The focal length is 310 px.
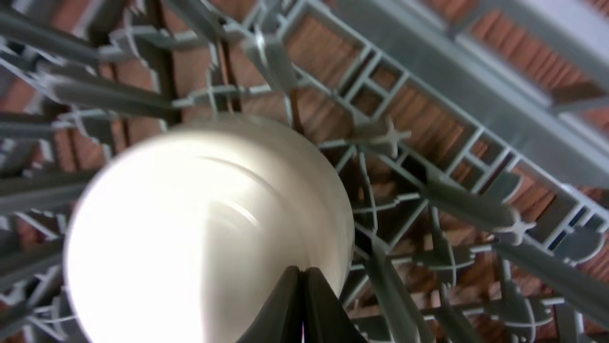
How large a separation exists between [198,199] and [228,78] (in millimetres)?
108

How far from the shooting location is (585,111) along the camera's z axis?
4.79 inches

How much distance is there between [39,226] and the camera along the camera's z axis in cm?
18.7

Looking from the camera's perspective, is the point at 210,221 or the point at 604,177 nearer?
the point at 210,221

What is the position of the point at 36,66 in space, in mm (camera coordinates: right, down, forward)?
(-157, -61, 181)

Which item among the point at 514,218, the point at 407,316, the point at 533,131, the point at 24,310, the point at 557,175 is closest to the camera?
the point at 514,218

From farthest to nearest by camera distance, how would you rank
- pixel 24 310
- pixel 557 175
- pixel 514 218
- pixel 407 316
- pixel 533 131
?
pixel 24 310, pixel 557 175, pixel 533 131, pixel 407 316, pixel 514 218

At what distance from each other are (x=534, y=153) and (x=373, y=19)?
11.1 centimetres

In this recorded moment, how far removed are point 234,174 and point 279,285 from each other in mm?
40

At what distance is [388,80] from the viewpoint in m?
0.178

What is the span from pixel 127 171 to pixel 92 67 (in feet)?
0.360

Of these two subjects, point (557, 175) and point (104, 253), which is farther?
point (557, 175)

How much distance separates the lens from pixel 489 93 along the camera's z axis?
0.449 ft

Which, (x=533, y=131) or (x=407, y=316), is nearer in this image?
(x=407, y=316)

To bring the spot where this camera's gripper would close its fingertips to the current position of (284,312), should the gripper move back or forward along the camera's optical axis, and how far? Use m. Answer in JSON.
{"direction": "back", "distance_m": 0.030}

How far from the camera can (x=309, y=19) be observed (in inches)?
7.14

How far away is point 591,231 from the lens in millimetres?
172

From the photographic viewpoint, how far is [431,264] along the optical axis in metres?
0.166

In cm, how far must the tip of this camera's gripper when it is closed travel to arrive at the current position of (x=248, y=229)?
2.4

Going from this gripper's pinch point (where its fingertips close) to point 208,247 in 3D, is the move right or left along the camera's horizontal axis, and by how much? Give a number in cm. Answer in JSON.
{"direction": "left", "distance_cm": 3.1}

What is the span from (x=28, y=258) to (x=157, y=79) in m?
0.117

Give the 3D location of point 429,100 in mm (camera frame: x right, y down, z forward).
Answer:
(75, -41, 182)

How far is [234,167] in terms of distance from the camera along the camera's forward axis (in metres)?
0.103

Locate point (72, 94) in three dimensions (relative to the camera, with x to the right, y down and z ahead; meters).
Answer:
(-0.082, -0.027, 0.109)

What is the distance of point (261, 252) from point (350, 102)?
109 mm

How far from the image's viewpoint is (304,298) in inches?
3.13

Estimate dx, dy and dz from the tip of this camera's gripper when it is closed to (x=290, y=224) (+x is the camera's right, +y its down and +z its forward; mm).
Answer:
(-4, -17, 8)
